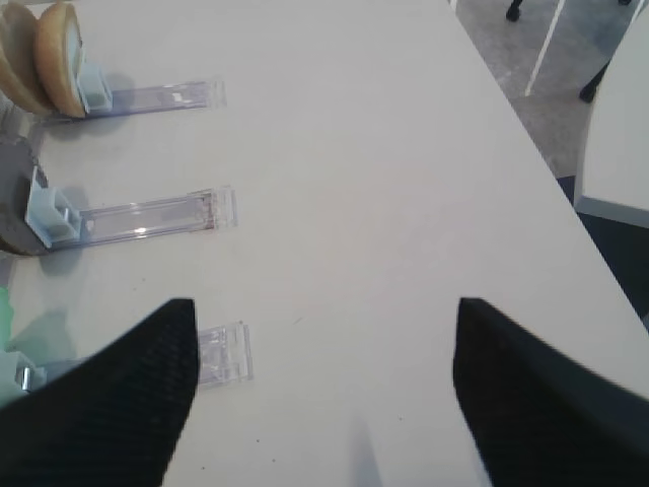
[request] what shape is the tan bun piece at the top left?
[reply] round, like a disc
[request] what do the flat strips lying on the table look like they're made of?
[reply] they seem to be made of clear plastic.
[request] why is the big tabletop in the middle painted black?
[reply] it's not black, it's white
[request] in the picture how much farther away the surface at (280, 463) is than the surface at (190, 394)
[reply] Around 18 cm, I think.
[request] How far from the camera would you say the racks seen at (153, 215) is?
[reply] It's 40 cm away.
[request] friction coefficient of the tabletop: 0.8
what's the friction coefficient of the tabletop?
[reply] 0.8
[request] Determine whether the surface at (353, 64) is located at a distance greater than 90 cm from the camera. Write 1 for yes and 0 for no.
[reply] 0
